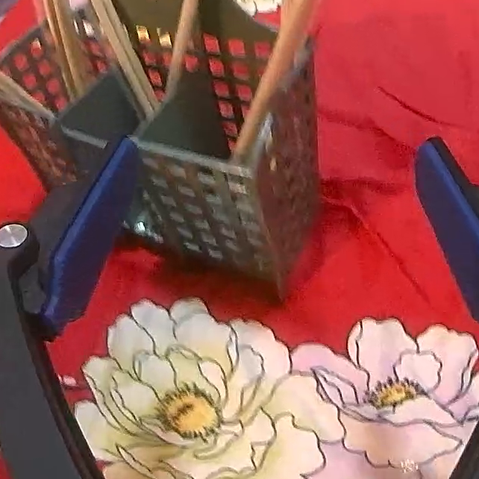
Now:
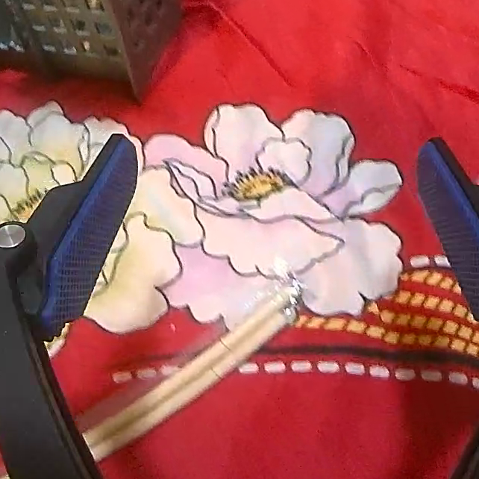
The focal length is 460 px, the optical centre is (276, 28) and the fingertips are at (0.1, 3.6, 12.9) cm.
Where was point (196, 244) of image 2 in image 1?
[338, 441]
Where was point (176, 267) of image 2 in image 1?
[320, 460]
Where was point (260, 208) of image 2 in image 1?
[394, 413]
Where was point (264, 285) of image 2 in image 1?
[394, 475]
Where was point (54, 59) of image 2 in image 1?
[195, 255]
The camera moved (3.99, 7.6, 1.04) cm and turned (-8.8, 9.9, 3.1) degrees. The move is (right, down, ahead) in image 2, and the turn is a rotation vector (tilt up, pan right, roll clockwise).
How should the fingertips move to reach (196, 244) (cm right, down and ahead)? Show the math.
Match in image 1: (338, 441)
Lens distortion: too large to triangulate
Depth ≈ 15.7 cm
Right of the camera ≈ -3.0 cm
Down from the camera ≈ 8.1 cm
From the fingertips = (right, down, depth) − fingertips = (-3.0, 8.1, 15.7) − (0.1, 3.6, 12.9) = (-3.1, 4.5, 2.8) cm
Would closing now pinch that exact spot? no
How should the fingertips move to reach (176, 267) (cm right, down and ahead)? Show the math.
Match in image 1: (320, 460)
Lens distortion: too large to triangulate
Depth ≈ 14.9 cm
Right of the camera ≈ -3.6 cm
Down from the camera ≈ 8.8 cm
From the fingertips = (right, down, depth) − fingertips = (-3.6, 8.8, 14.9) − (0.1, 3.6, 12.9) = (-3.7, 5.2, 2.0) cm
Would closing now pinch that exact spot? no
